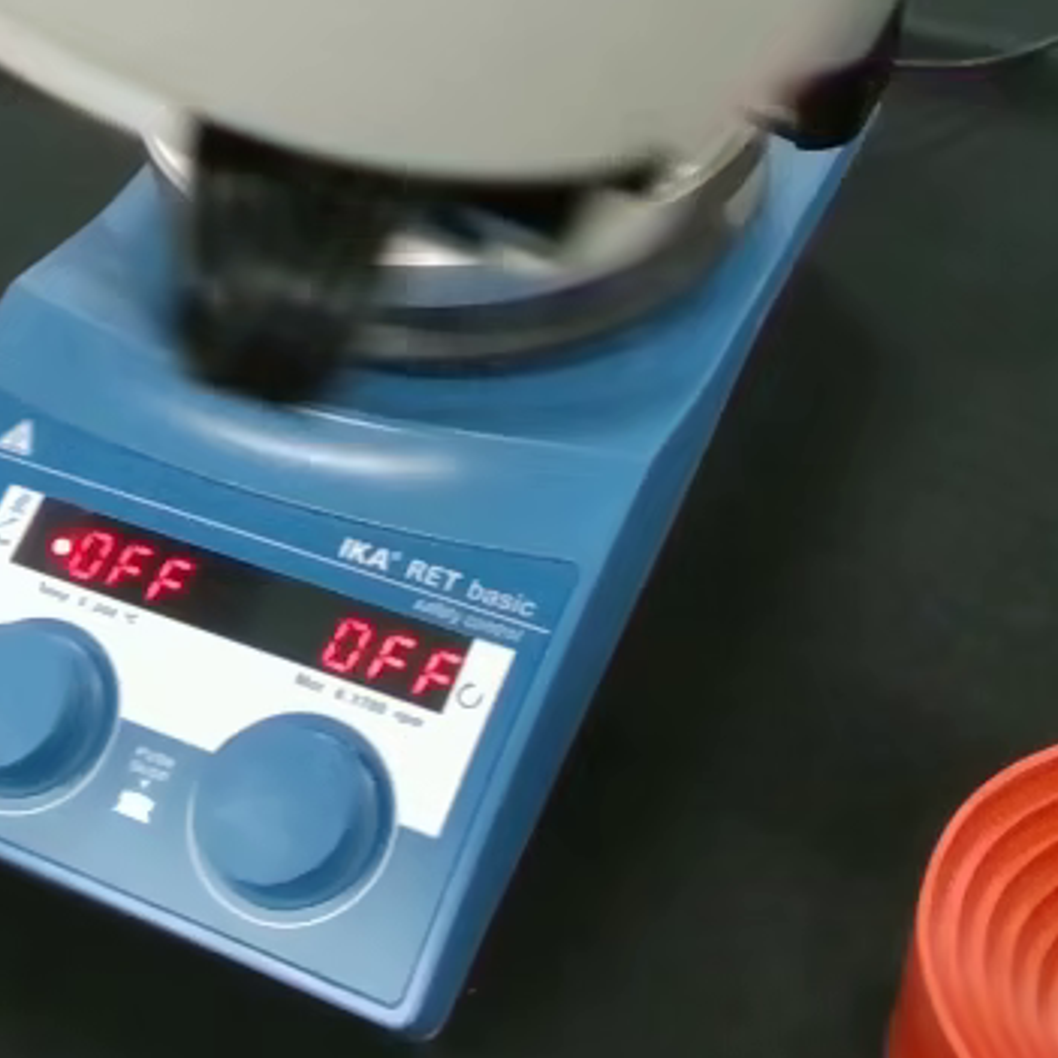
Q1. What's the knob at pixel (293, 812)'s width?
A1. The knob at pixel (293, 812): about 0.038 meters.

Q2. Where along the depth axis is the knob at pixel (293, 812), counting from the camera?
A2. I'd say 0.344 meters.

